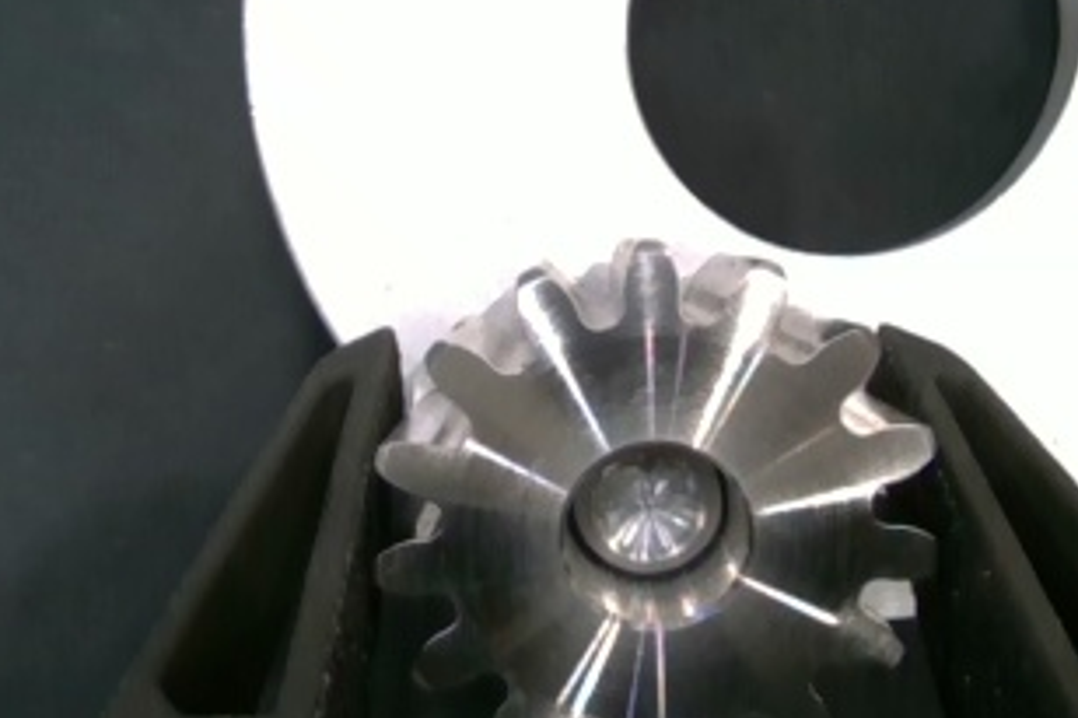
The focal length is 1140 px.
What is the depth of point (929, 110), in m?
0.132
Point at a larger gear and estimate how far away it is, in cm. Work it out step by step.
Location: (645, 450)
Edge pixels: (421, 518), (876, 518)
Apparent size = 876 - 421 = 455 px
Physical size ≈ 4.0 cm
Depth = focal length * physical size / apparent size = 1140 * 4.0 / 455 = 10.0 cm
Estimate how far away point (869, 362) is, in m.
0.100
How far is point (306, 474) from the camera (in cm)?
10.1
